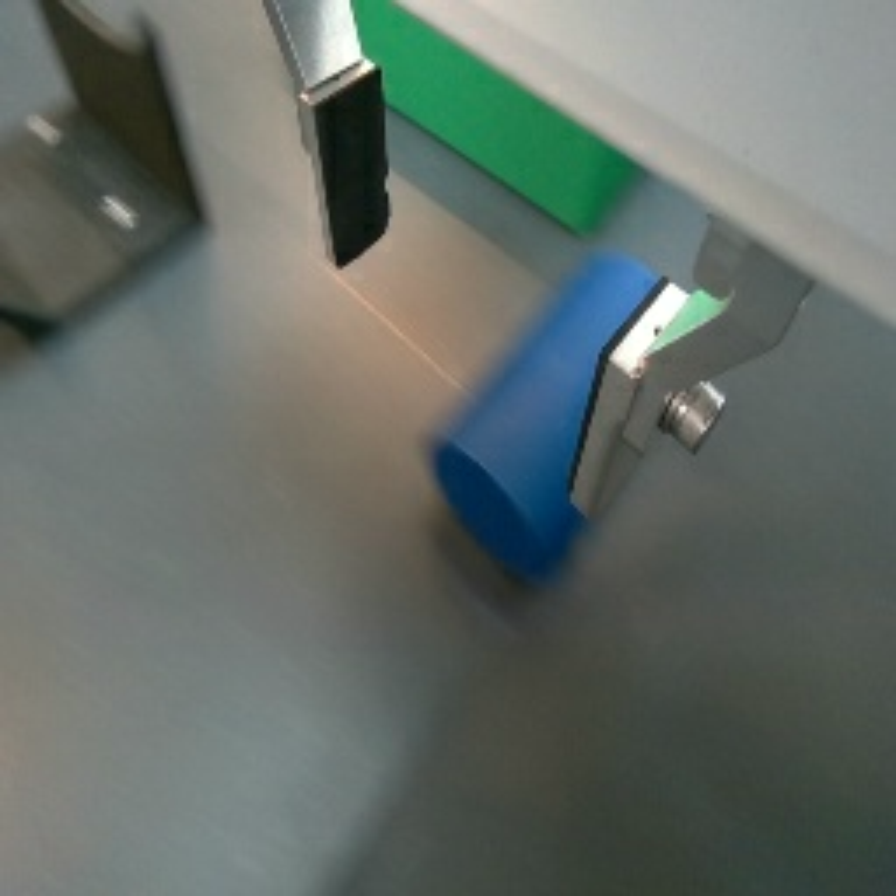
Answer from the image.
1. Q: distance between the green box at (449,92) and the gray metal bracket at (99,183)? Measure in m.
Roughly 0.183 meters.
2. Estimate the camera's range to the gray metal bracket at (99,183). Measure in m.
About 0.273 meters.
